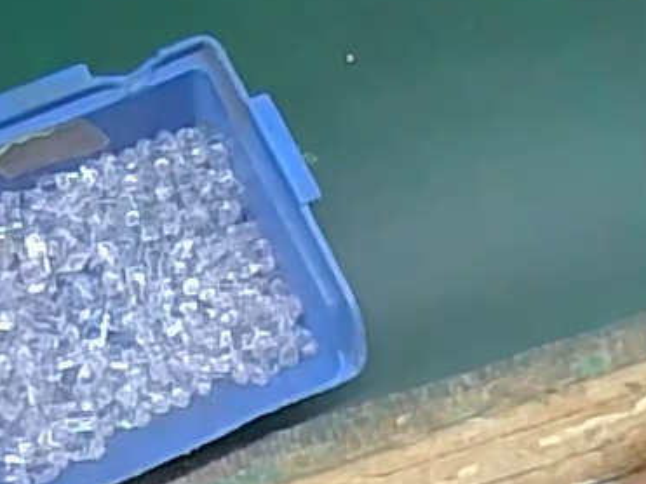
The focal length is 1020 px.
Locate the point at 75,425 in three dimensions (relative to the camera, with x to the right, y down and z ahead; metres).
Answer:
(-0.063, 0.047, 0.260)

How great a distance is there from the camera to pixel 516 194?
0.31 meters

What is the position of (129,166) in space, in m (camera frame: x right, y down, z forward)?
(-0.055, -0.021, 0.287)

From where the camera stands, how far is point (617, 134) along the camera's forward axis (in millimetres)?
314

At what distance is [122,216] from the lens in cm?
28.4

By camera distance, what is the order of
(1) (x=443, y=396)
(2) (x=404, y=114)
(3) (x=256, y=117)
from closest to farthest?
(3) (x=256, y=117) → (1) (x=443, y=396) → (2) (x=404, y=114)

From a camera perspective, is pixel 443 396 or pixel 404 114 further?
pixel 404 114

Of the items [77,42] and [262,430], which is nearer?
[262,430]

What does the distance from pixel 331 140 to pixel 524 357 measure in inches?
3.29

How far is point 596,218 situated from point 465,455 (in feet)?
0.26

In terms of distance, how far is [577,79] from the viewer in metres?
0.32

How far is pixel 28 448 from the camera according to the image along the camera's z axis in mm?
254

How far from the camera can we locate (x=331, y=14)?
1.053 ft

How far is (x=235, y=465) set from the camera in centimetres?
27.4

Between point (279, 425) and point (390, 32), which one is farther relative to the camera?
point (390, 32)

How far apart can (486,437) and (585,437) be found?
0.089ft

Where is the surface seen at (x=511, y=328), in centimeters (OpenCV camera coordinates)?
(5.3, 2.4, 29.5)

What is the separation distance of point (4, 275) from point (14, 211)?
0.73 inches

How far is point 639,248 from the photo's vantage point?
0.30 metres

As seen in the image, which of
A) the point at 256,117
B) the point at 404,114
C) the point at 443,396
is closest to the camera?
the point at 256,117

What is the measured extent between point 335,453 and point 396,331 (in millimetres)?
38

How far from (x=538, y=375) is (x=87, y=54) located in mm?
164

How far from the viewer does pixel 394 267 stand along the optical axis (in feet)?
0.98
